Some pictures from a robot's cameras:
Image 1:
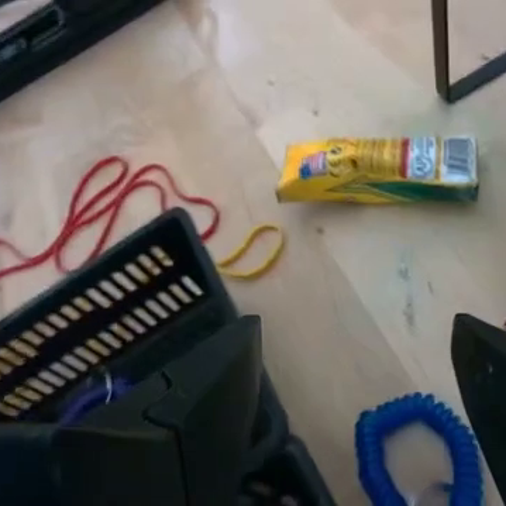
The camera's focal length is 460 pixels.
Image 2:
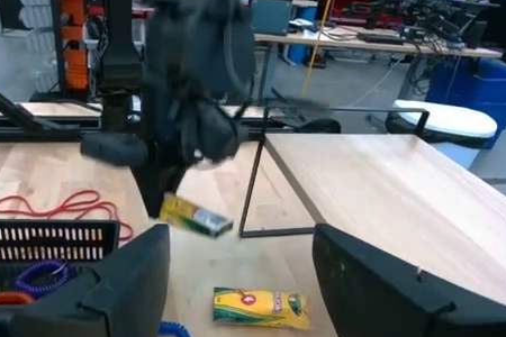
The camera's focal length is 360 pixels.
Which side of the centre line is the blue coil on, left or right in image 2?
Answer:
Left.
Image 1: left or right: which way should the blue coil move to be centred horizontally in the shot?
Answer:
Left.
